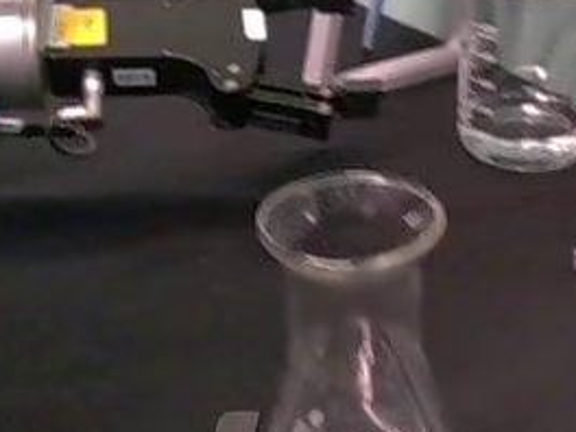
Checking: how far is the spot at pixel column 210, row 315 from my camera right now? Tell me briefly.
Maybe 425 mm.
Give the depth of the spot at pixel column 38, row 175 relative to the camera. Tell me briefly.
I'd estimate 569 mm.
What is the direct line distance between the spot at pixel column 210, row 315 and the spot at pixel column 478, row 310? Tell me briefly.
Just about 129 mm.
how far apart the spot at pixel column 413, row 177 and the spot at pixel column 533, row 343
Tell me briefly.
About 170 mm, straight-line.
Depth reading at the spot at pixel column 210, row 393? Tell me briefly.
The spot at pixel column 210, row 393 sits about 376 mm away.
